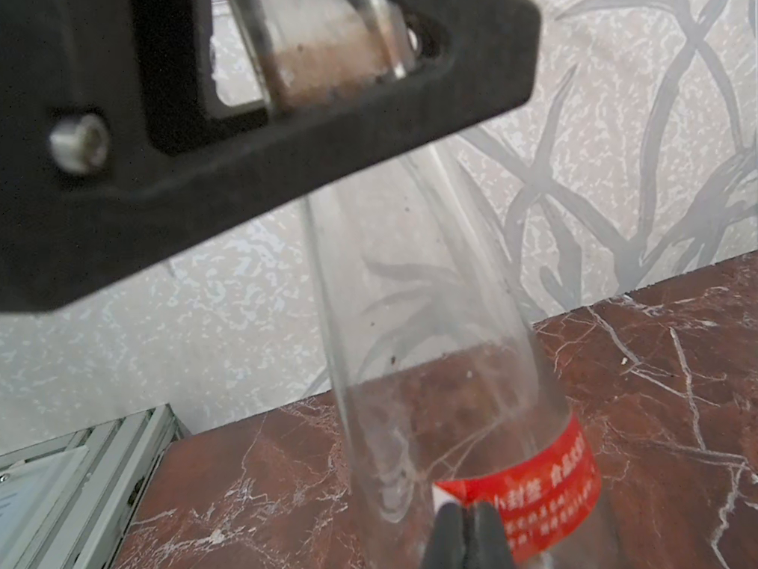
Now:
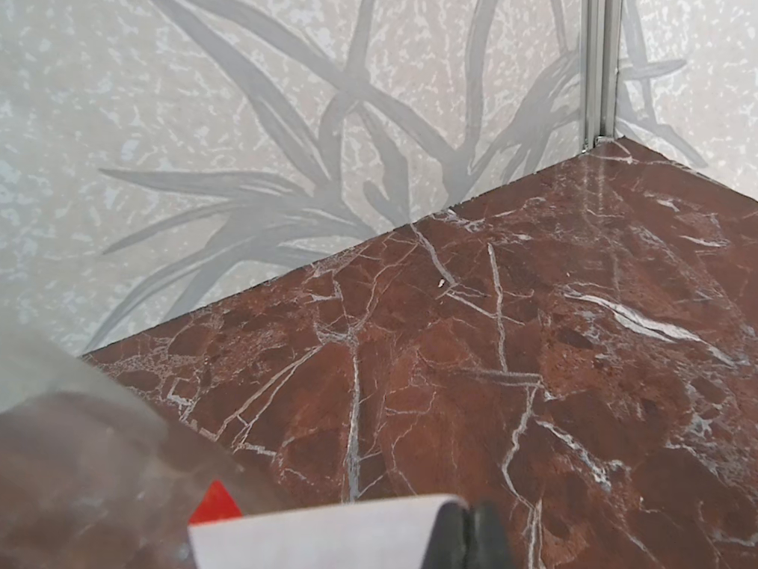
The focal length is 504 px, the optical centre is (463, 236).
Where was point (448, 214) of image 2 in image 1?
[624, 299]
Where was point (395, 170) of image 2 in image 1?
[570, 258]
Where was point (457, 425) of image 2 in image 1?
[656, 495]
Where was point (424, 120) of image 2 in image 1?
[600, 212]
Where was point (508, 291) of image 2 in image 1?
[697, 373]
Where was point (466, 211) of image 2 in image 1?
[642, 297]
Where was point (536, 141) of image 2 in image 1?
[710, 235]
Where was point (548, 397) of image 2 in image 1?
[756, 480]
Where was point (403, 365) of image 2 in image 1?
[593, 433]
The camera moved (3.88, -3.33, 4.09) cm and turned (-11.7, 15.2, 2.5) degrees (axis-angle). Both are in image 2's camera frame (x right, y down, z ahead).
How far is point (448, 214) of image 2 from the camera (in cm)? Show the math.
Match in image 1: (624, 299)
Lens distortion: small
Without the rotation = (624, 299) rotated by (11.7, -15.2, -2.5) degrees = (485, 191)
Disparity in x = 485 - 448 = 37 px
Pixels from centre = 485 - 463 = 22 px
Depth = (focal length × move right - pixels from centre × move ahead) / disparity = (504 × 3.88 - 22 × 4.09) / 37 = (1955.52 - 89.98) / 37 = 1865.54 / 37 = 50.4 cm
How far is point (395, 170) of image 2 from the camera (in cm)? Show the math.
Match in image 1: (570, 258)
Lens distortion: small
Without the rotation = (570, 258) rotated by (11.7, -15.2, -2.5) degrees = (433, 153)
Disparity in x = 433 - 395 = 38 px
Pixels from centre = 433 - 463 = -30 px
Depth = (focal length × move right - pixels from centre × move ahead) / disparity = (504 × 3.88 - (-30) × 4.09) / 38 = (1955.52 - (-122.7)) / 38 = 2078.22 / 38 = 54.7 cm
